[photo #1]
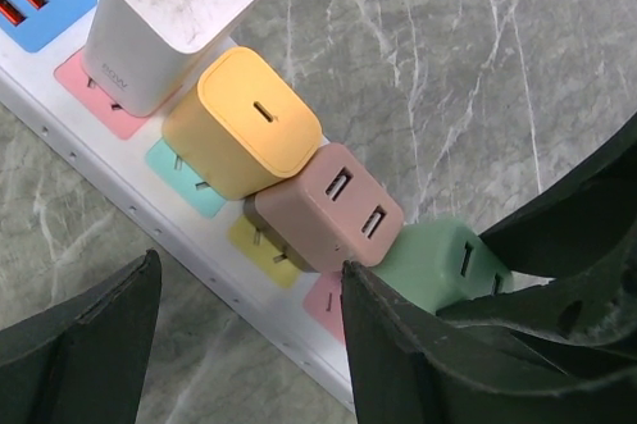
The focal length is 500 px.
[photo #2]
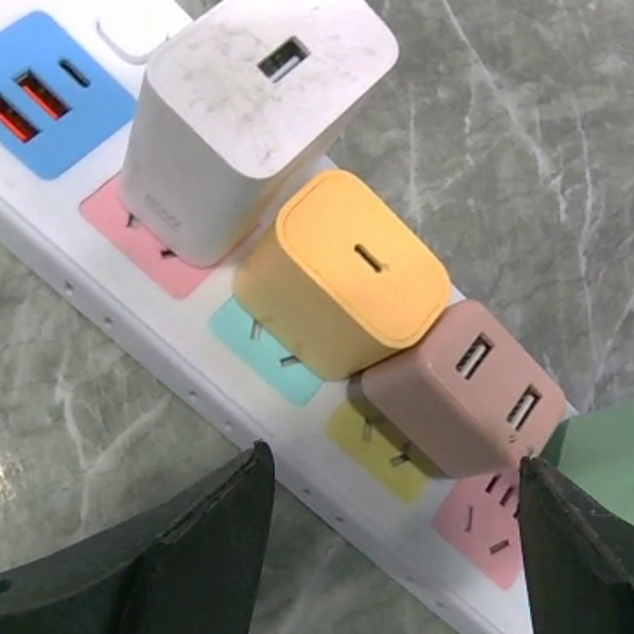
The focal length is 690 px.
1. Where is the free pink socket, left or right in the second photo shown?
right
